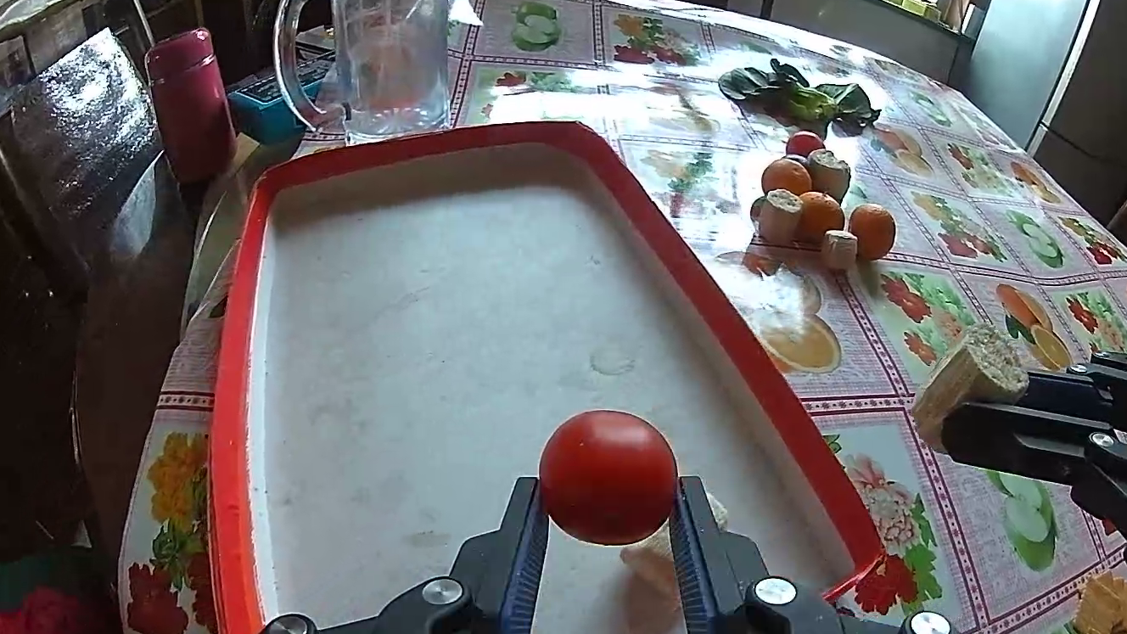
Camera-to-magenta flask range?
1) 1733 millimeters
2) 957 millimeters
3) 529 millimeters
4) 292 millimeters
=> 4) 292 millimeters
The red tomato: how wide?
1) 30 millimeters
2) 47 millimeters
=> 1) 30 millimeters
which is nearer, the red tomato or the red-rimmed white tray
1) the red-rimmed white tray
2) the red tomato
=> 2) the red tomato
